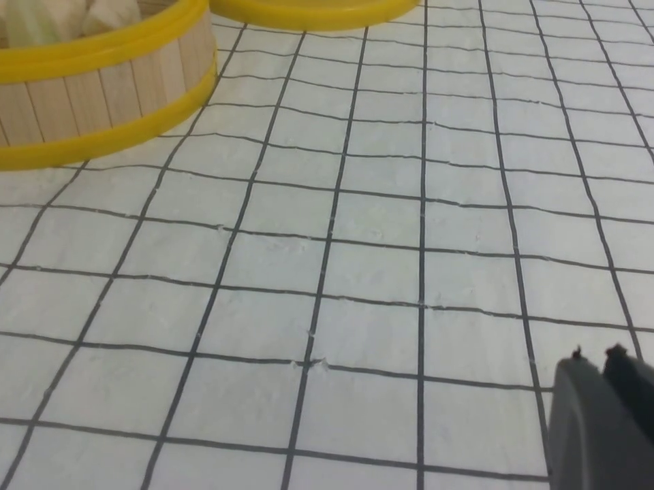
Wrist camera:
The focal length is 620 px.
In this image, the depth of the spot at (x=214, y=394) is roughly 10 inches.
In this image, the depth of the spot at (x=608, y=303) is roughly 11 inches.
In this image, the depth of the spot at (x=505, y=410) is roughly 10 inches.
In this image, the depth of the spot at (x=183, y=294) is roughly 11 inches.
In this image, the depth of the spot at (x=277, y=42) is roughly 19 inches.
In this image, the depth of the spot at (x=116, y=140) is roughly 14 inches.
